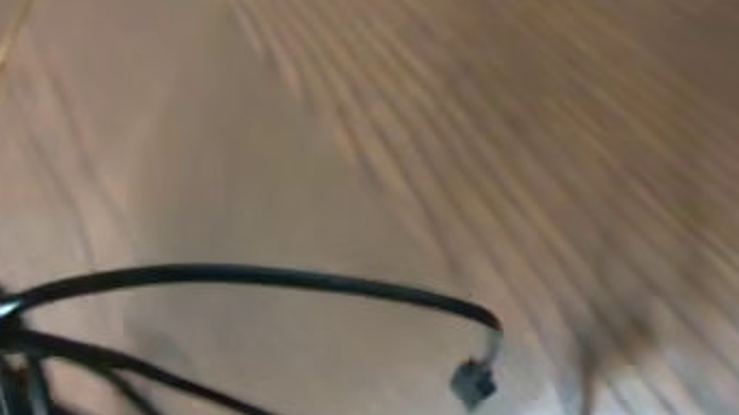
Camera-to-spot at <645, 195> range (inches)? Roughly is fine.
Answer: around 11 inches
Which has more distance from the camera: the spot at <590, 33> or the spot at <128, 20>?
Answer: the spot at <128, 20>
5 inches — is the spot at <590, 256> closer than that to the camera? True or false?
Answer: false
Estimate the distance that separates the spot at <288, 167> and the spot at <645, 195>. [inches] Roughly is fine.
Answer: around 9 inches
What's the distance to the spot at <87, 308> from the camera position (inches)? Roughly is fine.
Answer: around 24 inches
